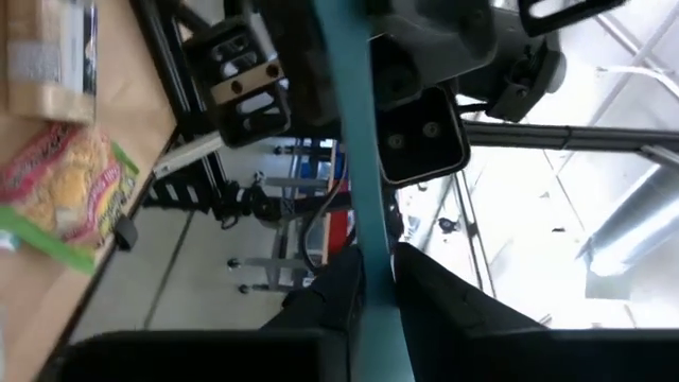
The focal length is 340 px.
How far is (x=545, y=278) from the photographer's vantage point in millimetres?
3031

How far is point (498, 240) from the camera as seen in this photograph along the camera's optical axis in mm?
3514

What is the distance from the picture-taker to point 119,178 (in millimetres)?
369

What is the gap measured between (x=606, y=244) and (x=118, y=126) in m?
2.524

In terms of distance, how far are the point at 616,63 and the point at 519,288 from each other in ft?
6.727

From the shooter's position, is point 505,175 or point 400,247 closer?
point 400,247

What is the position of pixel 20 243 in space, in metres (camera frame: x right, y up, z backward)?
(-0.282, -0.043, -0.298)

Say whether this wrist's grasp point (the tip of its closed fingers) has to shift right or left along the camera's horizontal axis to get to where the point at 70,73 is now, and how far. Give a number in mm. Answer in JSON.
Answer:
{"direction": "left", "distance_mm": 236}

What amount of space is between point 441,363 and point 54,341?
1.433ft

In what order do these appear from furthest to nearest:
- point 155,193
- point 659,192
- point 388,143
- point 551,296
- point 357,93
point 551,296 → point 659,192 → point 155,193 → point 388,143 → point 357,93

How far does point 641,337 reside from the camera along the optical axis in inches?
1.37

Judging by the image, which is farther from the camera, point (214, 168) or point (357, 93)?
point (214, 168)

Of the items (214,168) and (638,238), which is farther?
(638,238)

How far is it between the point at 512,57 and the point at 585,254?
2562 millimetres

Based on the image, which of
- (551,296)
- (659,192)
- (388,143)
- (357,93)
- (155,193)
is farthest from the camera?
(551,296)

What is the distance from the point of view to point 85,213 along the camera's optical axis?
32.4 centimetres

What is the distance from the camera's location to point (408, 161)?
0.181m

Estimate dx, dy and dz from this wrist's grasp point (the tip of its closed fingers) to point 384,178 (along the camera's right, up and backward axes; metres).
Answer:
(0.012, 0.028, -0.074)

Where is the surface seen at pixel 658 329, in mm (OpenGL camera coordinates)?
(33, -14, -35)

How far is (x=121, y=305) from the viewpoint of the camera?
5.947 feet

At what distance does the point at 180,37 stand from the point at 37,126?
0.891 feet

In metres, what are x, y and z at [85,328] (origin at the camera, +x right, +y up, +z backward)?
(-0.294, -0.153, -0.389)

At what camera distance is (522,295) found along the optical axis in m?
3.191

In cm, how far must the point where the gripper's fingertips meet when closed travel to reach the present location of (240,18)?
12.7

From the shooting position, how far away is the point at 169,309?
2330 mm

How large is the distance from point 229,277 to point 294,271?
68.4 cm

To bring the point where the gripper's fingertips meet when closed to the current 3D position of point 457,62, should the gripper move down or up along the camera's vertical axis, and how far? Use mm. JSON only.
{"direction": "up", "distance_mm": 70}
